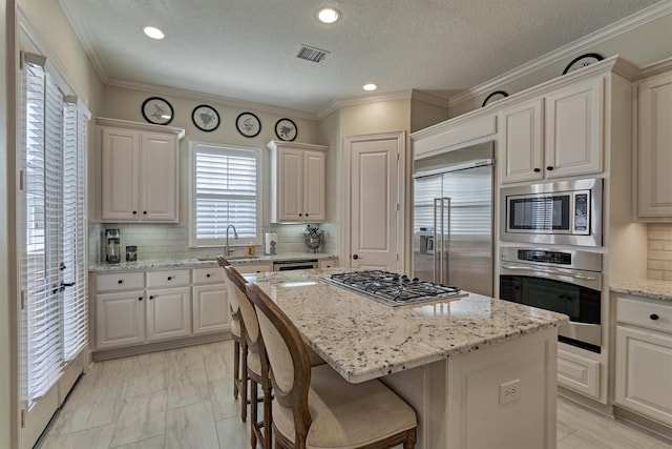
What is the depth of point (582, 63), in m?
2.867
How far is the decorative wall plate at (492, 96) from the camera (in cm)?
364.5
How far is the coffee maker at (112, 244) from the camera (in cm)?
348.0
